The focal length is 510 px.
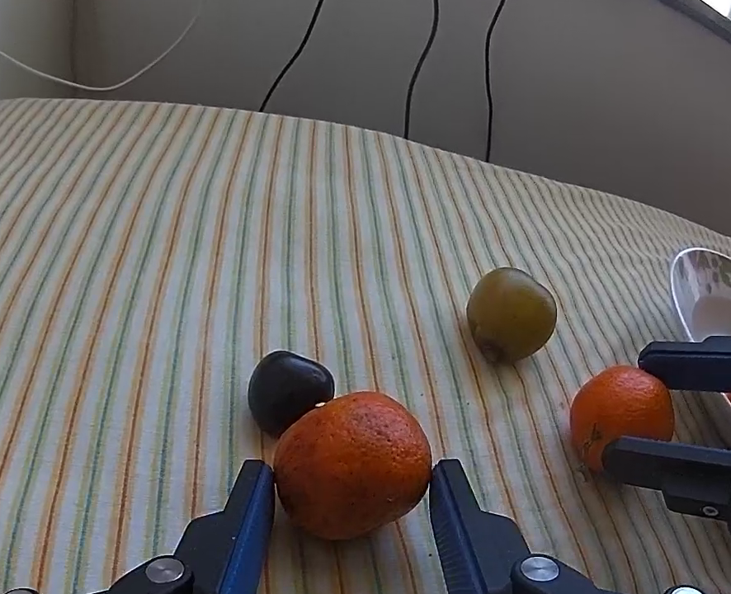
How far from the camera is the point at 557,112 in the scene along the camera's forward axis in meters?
0.450

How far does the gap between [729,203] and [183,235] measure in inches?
25.40

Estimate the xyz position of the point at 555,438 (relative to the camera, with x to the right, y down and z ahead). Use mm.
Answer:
(66, 48, 161)

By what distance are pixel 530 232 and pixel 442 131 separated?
0.762 feet

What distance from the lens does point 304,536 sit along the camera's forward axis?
11.6 centimetres

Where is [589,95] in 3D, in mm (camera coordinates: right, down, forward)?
(219, -202, 436)

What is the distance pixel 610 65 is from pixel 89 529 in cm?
52.1

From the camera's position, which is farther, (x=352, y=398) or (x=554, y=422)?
(x=554, y=422)

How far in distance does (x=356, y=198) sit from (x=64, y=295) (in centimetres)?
13.6

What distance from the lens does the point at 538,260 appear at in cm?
23.9

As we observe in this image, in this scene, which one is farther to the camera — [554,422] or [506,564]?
[554,422]

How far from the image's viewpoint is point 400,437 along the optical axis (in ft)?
0.359

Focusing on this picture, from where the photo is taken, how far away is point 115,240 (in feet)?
0.583

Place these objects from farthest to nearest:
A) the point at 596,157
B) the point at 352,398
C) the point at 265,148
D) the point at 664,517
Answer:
the point at 596,157 > the point at 265,148 > the point at 664,517 > the point at 352,398

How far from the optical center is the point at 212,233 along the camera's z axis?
194 millimetres

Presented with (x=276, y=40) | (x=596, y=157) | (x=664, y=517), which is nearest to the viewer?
(x=664, y=517)

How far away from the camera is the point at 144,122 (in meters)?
0.251

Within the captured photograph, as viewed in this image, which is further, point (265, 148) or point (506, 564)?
point (265, 148)

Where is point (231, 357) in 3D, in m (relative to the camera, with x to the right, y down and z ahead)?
(-0.042, 0.019, 0.153)

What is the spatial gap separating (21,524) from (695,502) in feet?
0.572

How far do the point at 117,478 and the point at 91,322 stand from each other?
0.189 feet

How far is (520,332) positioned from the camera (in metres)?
0.169

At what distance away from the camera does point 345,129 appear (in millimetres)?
286
